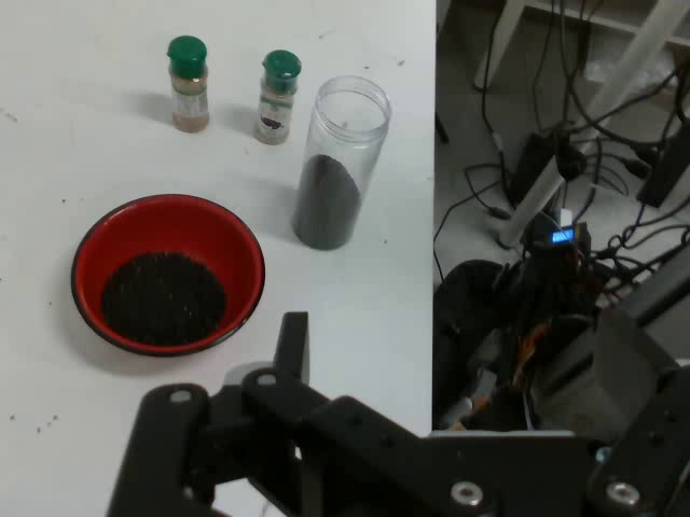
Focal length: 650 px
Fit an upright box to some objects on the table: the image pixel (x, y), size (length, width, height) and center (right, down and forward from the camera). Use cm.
1. clear plastic jar: [350, 116]; [6.1, 6.0, 18.0]; [-0.9, -7.6, 59.3] cm
2. red bowl: [202, 229]; [15.2, 14.5, 6.2]; [-15.2, 2.1, 57.7] cm
3. green-capped spice jar: [188, 54]; [3.6, 3.5, 10.1]; [-15.8, -17.1, 66.3] cm
4. green-capped spice jar: [283, 68]; [3.7, 3.5, 10.2]; [-7.0, -16.0, 67.4] cm

